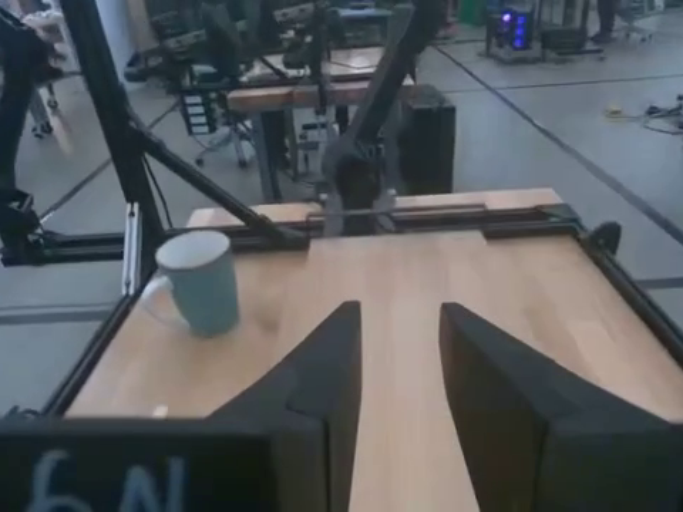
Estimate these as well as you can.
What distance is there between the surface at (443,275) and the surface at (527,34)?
Approximately 4.54 metres.

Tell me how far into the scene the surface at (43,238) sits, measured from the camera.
That's 0.84 metres.

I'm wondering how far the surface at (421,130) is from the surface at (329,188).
Roughly 1.78 metres in a straight line.

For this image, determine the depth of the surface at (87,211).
It's roughly 2.62 metres from the lens.

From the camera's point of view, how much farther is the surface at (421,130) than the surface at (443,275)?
1.96 metres.

